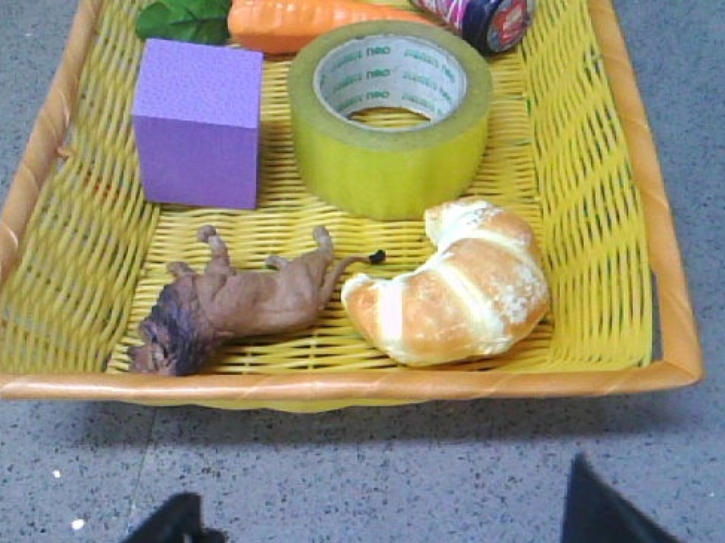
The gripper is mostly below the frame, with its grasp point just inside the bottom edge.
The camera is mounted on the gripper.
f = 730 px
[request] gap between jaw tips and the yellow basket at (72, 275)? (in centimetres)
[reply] 26.8
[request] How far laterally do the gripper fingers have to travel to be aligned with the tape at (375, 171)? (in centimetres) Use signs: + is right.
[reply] -0.4
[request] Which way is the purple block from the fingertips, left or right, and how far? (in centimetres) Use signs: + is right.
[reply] -9.2
